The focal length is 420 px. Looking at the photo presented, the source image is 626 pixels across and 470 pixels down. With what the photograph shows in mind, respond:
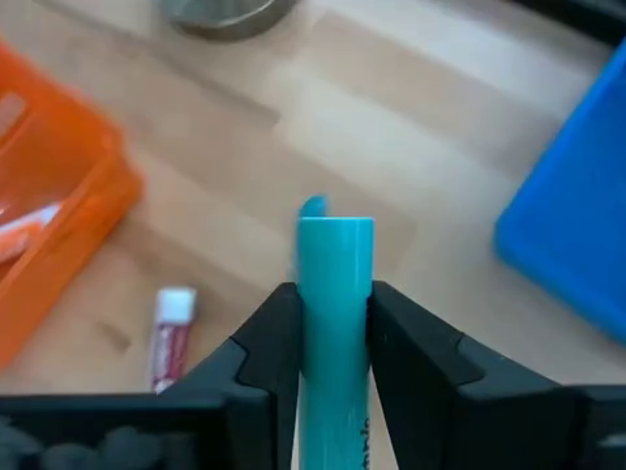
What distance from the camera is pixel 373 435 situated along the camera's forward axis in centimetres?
21.2

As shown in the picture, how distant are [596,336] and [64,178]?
0.298 metres

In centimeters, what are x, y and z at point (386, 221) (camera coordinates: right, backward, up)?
(4.0, -23.3, 0.8)

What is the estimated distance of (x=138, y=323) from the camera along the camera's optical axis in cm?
22.3

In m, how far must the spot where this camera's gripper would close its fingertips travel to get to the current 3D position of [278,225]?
0.126

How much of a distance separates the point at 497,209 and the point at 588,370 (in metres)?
0.091

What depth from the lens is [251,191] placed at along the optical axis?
9.28 inches

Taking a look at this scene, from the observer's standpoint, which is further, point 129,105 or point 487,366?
point 129,105

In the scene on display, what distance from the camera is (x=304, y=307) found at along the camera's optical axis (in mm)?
102

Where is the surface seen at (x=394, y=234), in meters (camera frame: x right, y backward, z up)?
(0.044, -0.231, 0.000)

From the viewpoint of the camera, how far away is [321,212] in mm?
224

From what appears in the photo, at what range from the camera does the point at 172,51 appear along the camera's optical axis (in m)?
0.258

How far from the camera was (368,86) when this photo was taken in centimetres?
24.8

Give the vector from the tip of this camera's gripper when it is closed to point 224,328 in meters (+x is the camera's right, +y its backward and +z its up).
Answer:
(-0.054, -0.112, -0.031)

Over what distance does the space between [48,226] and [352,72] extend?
0.592ft

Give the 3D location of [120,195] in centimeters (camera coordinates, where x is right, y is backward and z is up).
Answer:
(-9.9, -21.3, 2.0)

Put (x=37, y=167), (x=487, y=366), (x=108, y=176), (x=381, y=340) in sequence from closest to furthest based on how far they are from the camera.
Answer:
(x=487, y=366) → (x=381, y=340) → (x=108, y=176) → (x=37, y=167)

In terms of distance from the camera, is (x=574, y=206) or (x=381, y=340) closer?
(x=381, y=340)

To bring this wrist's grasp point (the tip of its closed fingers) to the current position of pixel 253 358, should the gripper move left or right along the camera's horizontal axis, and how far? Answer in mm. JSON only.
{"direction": "left", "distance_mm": 17}

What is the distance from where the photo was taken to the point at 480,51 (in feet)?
0.816

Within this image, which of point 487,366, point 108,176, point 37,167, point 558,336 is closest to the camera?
point 487,366

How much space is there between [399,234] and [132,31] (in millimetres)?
208

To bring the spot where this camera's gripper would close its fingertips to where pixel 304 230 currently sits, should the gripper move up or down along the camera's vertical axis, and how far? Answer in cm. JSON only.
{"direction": "up", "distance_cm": 1.9}

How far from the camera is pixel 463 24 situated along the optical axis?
0.251 m

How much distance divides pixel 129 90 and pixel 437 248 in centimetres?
20.4

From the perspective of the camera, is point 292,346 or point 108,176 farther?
point 108,176

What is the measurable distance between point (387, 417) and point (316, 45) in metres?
0.223
